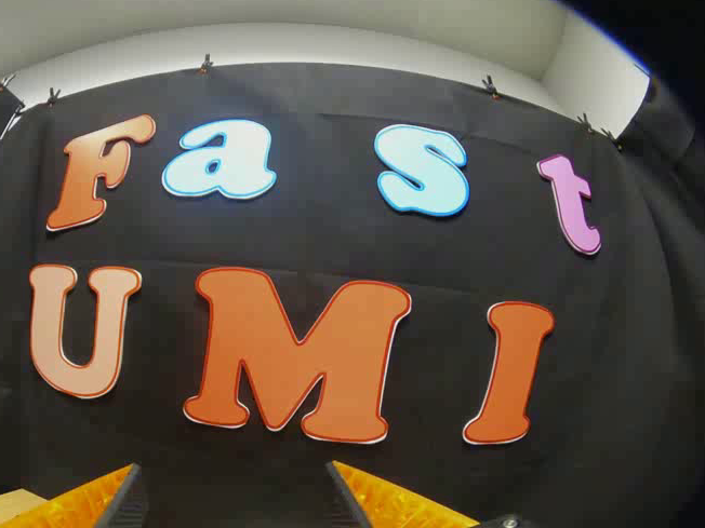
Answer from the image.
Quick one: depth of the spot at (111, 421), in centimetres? 44.9 centimetres
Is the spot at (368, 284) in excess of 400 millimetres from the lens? yes
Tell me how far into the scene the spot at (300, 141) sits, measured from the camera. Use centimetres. 59.6 centimetres
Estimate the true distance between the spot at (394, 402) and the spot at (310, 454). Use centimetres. 16.6 centimetres
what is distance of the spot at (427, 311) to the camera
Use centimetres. 54.1 centimetres
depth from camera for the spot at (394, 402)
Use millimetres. 510 millimetres
